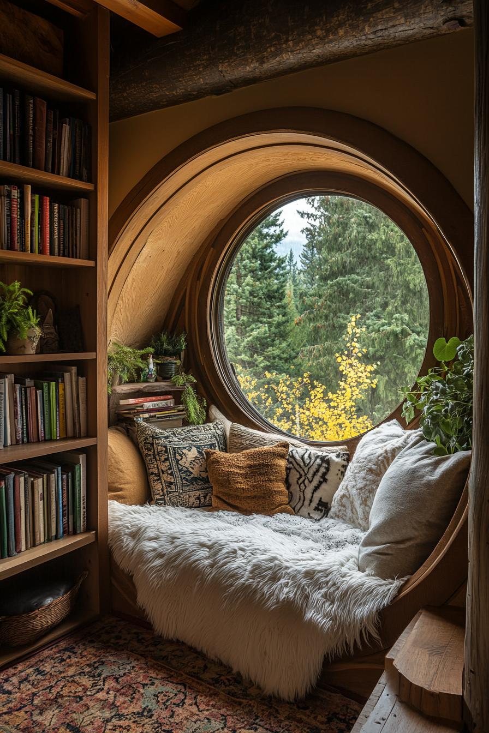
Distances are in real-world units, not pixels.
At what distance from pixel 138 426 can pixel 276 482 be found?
0.81m

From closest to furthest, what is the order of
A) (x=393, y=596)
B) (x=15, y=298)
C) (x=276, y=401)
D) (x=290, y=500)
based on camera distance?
(x=393, y=596) < (x=15, y=298) < (x=290, y=500) < (x=276, y=401)

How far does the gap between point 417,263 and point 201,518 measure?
1684mm

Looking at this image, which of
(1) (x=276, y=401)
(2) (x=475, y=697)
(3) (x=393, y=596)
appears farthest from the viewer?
(1) (x=276, y=401)

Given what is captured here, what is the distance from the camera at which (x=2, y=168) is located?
207cm

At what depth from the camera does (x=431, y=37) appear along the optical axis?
196cm

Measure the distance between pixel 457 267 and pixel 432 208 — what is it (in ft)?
1.68

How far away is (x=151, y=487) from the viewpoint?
2.83 m

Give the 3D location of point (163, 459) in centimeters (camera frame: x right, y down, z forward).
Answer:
(-42, 49, 280)

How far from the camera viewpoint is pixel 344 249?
3080mm

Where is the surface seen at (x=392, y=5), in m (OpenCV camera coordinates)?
(0.51, -1.24, 1.85)

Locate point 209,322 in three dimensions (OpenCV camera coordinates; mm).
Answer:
(-220, -282, 3404)

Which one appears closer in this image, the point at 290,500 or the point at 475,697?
the point at 475,697

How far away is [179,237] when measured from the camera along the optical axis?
320 cm

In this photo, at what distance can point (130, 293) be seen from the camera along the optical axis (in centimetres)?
316

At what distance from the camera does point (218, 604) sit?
204 centimetres

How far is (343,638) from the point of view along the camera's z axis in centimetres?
180

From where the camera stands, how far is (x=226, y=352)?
3.45 meters

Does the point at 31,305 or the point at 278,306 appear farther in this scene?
the point at 278,306

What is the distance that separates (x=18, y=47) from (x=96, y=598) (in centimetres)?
242

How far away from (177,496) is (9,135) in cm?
181

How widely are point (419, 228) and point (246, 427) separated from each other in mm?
1402

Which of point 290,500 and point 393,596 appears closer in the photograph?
point 393,596
